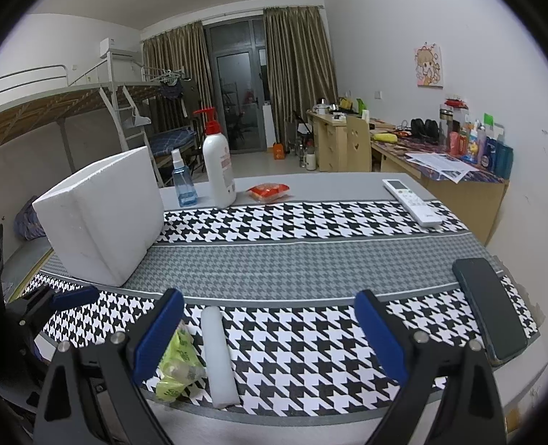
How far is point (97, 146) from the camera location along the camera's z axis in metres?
2.17

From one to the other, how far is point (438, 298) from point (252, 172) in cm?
292.8

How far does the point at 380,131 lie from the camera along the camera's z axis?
1.12m

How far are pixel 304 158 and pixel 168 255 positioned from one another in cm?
278.2

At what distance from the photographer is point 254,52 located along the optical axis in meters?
3.01

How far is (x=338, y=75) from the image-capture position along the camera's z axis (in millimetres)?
2887

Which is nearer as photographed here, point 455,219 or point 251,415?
point 251,415

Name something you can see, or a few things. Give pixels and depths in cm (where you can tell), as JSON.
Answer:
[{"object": "houndstooth cloth", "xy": [304, 236], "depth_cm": 33.1}, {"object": "red snack packet", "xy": [268, 192], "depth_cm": 42.6}, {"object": "blue spray bottle", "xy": [184, 186], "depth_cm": 44.7}, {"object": "white foam bar", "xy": [218, 355], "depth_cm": 16.8}, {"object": "white pump bottle", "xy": [218, 168], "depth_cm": 39.4}, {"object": "black phone", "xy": [490, 305]}]

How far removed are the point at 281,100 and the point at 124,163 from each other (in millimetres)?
3643

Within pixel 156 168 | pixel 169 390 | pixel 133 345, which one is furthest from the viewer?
pixel 156 168

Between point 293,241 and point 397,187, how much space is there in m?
0.27

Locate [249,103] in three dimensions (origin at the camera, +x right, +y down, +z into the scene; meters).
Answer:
(-0.422, -2.122, 3.533)

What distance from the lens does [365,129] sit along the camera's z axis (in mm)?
932

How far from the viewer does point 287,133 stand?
133.10 inches

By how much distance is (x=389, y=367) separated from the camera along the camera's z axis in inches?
2.55

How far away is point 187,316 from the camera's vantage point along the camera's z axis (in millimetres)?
218

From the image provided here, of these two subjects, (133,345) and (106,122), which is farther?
(106,122)

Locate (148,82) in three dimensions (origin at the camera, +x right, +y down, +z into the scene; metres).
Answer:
(-1.484, -1.693, 1.934)
